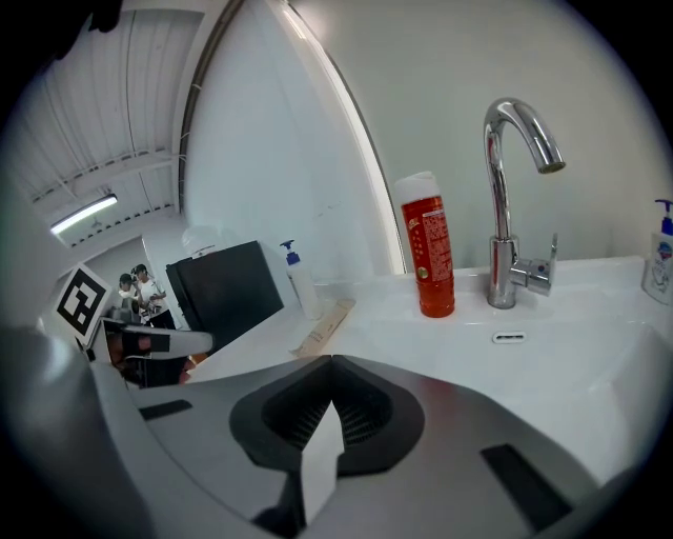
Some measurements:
1. Estimate how far from the lens pixel (452, 300) is.
a: 10.9 cm
b: 21.9 cm
b
2. how far apart pixel (272, 245) and pixel (212, 265)
a: 25.4 cm
b: 65.1 cm
c: 15.9 cm
d: 40.7 cm
a
3. Let me know the depth of pixel (307, 280).
a: 36.6 cm
b: 74.7 cm
a
4. Answer this for the image: pixel (344, 228) closer to the camera than pixel (403, 205)?
a: No
b: Yes
a
